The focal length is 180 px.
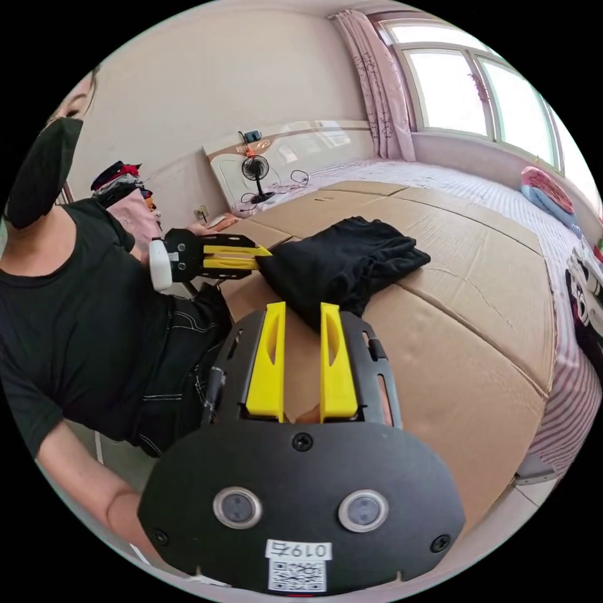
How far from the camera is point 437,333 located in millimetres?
280

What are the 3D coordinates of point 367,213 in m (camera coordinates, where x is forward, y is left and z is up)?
(0.733, -0.298, 0.441)

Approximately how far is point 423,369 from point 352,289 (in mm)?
202

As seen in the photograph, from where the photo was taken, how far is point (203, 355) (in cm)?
45.7

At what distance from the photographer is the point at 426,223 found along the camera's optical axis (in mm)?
569

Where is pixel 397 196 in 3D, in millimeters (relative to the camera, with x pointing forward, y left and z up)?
(850, -556, 662)

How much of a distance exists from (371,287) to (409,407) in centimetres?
23.4

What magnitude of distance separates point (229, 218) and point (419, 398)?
1.900 metres

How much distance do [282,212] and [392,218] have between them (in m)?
0.696

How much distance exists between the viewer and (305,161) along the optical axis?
6.289 ft

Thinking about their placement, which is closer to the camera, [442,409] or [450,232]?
[442,409]

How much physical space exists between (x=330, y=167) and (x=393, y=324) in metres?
2.758

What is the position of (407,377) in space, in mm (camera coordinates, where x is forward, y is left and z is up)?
(249, -171, -115)

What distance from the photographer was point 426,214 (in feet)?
2.055

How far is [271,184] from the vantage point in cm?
181.3

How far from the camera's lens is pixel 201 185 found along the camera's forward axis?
1564 mm

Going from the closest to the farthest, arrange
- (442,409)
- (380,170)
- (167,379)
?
(442,409)
(167,379)
(380,170)

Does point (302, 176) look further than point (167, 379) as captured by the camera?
Yes

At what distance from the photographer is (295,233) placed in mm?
736

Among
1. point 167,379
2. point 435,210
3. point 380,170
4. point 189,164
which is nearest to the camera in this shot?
point 167,379

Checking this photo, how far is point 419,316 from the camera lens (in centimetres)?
31.6

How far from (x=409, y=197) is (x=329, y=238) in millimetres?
701
